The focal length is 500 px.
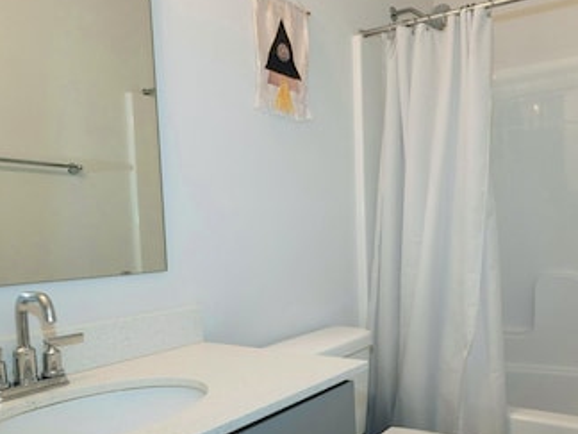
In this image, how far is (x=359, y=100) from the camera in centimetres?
204

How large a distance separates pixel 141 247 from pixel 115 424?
0.45 m

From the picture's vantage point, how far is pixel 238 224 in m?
1.58

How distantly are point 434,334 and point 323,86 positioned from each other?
1015 mm

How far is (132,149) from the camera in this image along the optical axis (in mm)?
1362

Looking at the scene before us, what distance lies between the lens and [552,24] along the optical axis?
235 cm

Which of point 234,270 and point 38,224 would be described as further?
point 234,270

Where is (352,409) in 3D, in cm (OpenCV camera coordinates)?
(14, 42, 104)

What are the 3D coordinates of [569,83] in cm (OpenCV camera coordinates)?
(136, -65, 229)

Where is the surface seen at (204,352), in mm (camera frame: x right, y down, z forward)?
(-201, 342, 1281)

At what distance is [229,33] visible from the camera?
1.59 meters

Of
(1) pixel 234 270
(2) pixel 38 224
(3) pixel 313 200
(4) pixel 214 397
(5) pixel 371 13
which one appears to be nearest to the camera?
(4) pixel 214 397

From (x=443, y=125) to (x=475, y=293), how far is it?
62cm

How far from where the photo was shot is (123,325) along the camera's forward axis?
1250 millimetres

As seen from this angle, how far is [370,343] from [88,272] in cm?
89

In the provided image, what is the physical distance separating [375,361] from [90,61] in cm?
140

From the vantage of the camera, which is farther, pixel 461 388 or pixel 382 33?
pixel 382 33

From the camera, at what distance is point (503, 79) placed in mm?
2500

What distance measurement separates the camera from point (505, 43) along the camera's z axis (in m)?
2.51

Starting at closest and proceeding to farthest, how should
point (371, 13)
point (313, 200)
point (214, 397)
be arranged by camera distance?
point (214, 397), point (313, 200), point (371, 13)

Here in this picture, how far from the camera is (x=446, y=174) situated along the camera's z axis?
1.81 meters

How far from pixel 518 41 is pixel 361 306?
158 cm

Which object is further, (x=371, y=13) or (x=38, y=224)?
(x=371, y=13)
